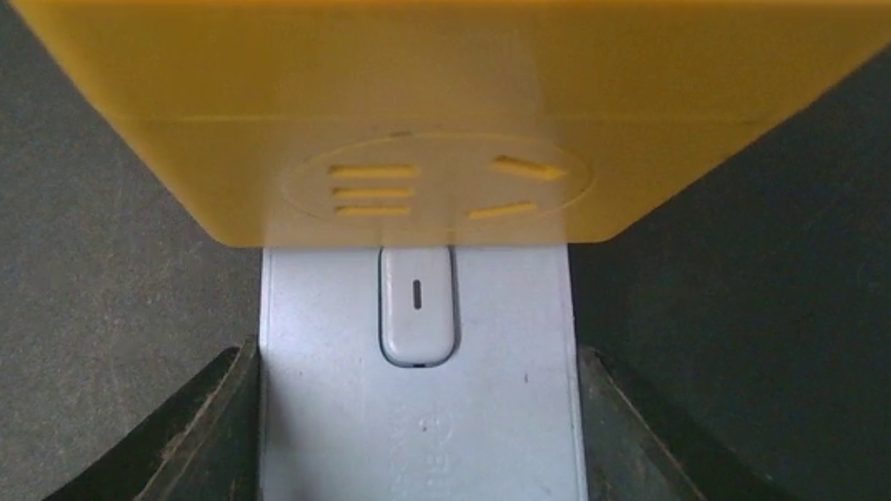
Euclidean distance to the yellow cube socket from fingertips (inches) = 2.9
